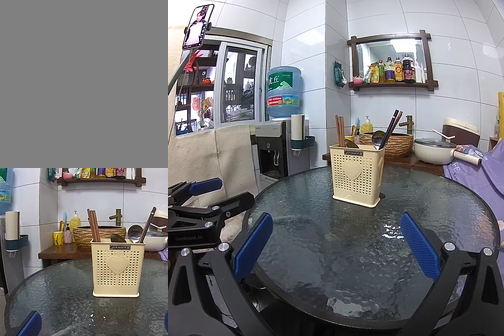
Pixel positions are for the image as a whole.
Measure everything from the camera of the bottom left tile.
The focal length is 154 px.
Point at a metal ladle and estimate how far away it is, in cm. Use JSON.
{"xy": [135, 233], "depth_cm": 42.7}
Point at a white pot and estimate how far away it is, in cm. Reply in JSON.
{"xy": [154, 242], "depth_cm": 92.6}
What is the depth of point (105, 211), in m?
1.30
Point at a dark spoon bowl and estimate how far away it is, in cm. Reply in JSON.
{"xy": [117, 238], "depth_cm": 38.0}
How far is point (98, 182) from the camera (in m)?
1.22
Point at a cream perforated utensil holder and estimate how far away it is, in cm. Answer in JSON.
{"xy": [117, 270], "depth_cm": 40.5}
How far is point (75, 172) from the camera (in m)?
1.12
